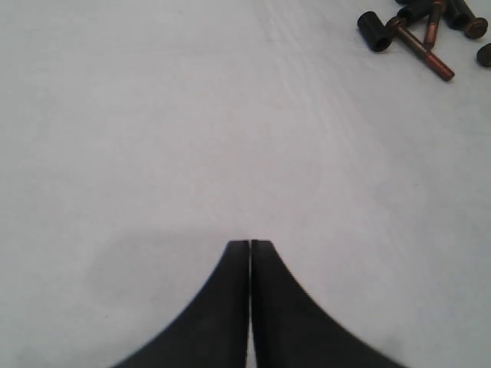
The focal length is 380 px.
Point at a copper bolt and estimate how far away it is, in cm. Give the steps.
Position in the image: (396, 26)
Edge pixels: (390, 19), (451, 79)
Size in the image = √((451 - 390)² + (79 - 19)²) = 86 px
True size ≈ 7.4 cm
Distance from the camera = focal length · true size / size in the image = 380 · 7.4 / 86 = 32.7 cm
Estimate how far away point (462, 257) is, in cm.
22.9
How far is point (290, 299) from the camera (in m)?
0.082
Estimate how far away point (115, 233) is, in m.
0.216
